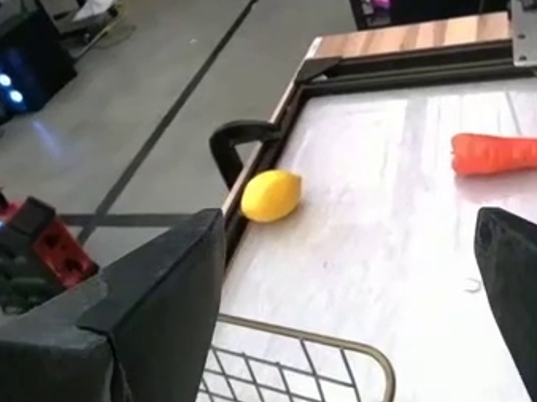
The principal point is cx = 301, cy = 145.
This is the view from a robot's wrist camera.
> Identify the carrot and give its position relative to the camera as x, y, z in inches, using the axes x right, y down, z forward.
(7.0, 0.4, 19.7)
